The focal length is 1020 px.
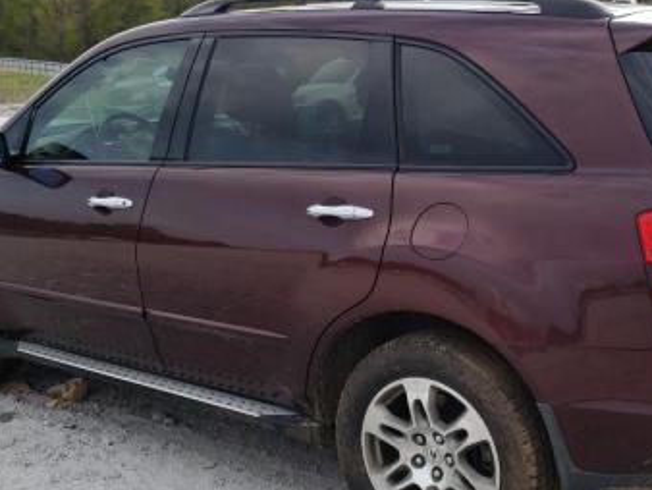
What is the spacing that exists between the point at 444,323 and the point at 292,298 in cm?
57

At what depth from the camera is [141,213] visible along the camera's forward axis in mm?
4000

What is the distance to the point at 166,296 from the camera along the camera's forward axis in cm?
394

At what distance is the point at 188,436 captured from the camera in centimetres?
451

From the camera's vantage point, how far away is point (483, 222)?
3.07m

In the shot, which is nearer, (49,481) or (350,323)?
(350,323)

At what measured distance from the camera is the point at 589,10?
3175 mm

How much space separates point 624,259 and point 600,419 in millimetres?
476

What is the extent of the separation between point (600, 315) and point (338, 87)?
1286 millimetres

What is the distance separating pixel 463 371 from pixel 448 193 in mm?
551

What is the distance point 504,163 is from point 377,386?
0.84 metres

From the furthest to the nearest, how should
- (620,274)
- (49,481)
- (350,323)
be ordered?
(49,481)
(350,323)
(620,274)

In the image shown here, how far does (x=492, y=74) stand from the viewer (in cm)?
321

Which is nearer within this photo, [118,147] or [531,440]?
[531,440]

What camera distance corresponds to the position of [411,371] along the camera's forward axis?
3238 millimetres

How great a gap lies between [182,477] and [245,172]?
1285 mm

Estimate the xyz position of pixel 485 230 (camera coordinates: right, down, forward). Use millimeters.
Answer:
(479, -43, 3058)

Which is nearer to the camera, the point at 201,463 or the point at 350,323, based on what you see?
the point at 350,323

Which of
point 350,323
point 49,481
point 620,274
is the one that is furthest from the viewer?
point 49,481

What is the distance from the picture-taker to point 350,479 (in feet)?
11.5

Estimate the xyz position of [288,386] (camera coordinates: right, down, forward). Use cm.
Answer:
(-13, 51, 366)

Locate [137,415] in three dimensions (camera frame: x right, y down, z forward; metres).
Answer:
(-0.87, 0.80, 4.77)

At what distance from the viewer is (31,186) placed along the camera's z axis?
4.49 meters
